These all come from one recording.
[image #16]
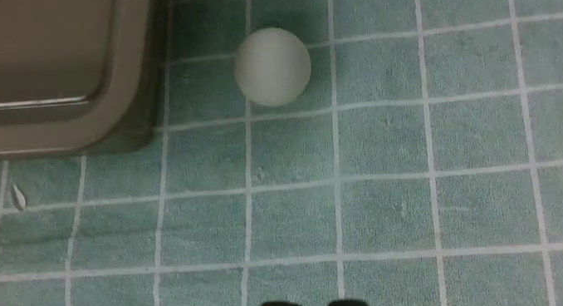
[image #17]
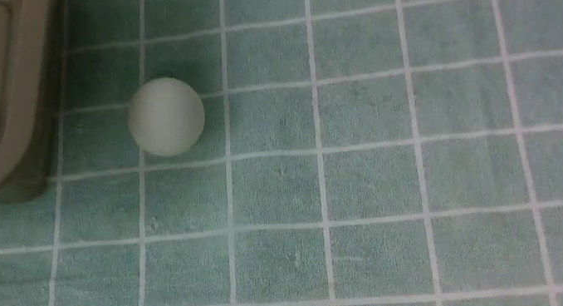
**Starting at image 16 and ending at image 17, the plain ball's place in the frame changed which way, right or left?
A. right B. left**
B. left

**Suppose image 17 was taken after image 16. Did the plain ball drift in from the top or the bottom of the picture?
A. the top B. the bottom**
A. the top

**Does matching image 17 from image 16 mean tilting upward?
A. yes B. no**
A. yes

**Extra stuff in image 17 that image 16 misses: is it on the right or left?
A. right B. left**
A. right

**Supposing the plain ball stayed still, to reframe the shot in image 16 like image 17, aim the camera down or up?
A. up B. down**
A. up

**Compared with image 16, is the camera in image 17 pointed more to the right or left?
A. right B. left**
A. right

